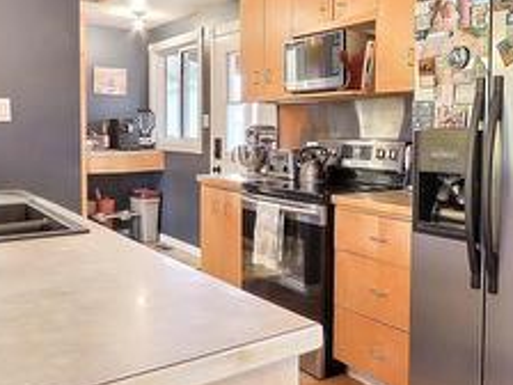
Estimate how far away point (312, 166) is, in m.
2.963
